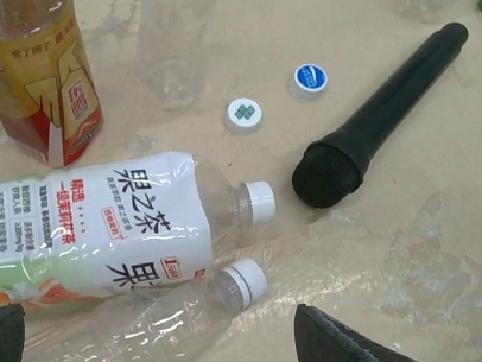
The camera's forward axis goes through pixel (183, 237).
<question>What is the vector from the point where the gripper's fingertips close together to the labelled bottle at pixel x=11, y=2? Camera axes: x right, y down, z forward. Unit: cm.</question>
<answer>(-8.0, -14.5, 8.8)</answer>
